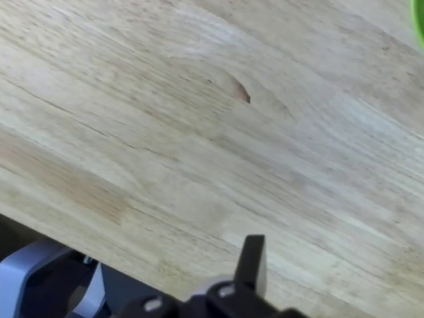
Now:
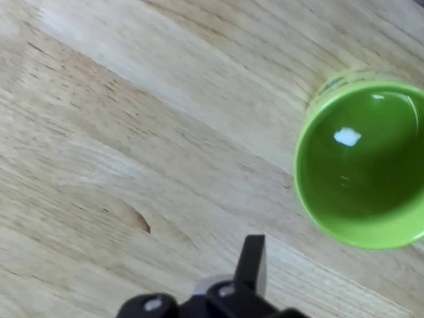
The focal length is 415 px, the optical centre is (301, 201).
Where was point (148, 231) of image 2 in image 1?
[248, 101]
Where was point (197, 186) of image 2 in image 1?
[295, 52]
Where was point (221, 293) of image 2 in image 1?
on the gripper
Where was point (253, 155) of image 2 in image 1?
[351, 15]
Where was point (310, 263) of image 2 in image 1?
[403, 131]
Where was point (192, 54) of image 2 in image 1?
out of view
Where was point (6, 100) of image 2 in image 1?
out of view
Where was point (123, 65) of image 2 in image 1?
out of view
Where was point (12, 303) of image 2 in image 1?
[130, 175]
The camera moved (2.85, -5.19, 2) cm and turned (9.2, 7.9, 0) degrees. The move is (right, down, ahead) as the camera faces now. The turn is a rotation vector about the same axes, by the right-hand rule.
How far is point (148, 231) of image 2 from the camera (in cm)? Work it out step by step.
In image 1: (248, 101)
Lens distortion: small
With the camera's turn undone = (248, 101) rotated by (-9.2, -7.9, 0) degrees = (190, 168)
Parallax in y = 168 − 231 = -63 px
Pixels from centre = 168 − 201 = -33 px
Depth = (focal length × move down − pixels from centre × move ahead) / parallax = (415 × (-5.19) − (-33) × 2) / (-63) = (-2153.85 − (-66)) / (-63) = -2087.85 / (-63) = 33.1 cm
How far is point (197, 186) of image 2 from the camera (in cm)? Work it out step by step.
In image 1: (295, 52)
Lens distortion: small
With the camera's turn undone = (295, 52) rotated by (-9.2, -7.9, 0) degrees = (239, 123)
Parallax in y = 123 − 186 = -63 px
Pixels from centre = 123 − 201 = -78 px
Depth = (focal length × move down − pixels from centre × move ahead) / parallax = (415 × (-5.19) − (-78) × 2) / (-63) = (-2153.85 − (-156)) / (-63) = -1997.85 / (-63) = 31.7 cm
